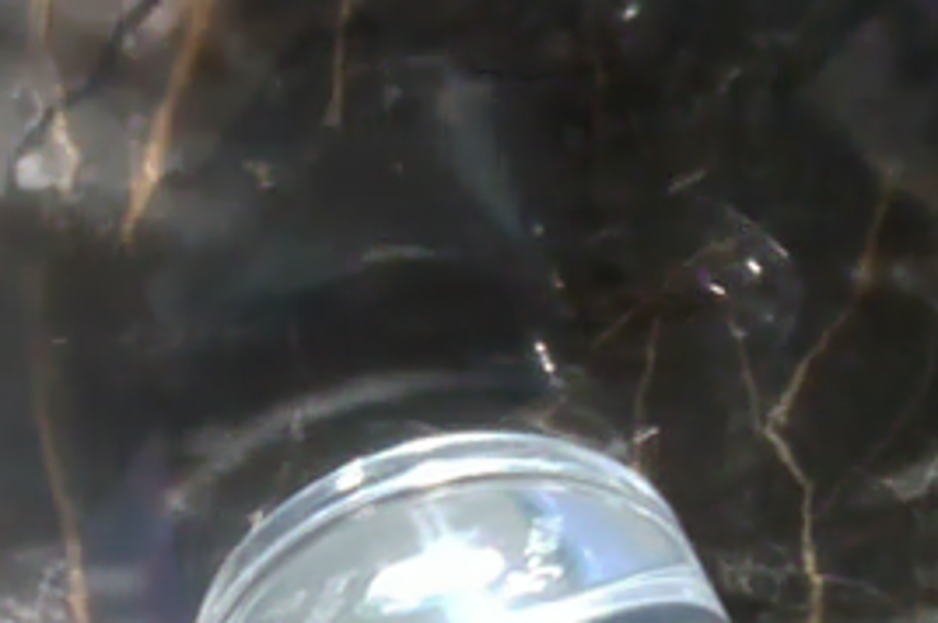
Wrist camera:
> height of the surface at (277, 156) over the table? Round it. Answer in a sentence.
Relative to the table, the height of the surface at (277, 156) is 0 centimeters.
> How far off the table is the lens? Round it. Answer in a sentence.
The lens's height over the table is 15 centimeters.
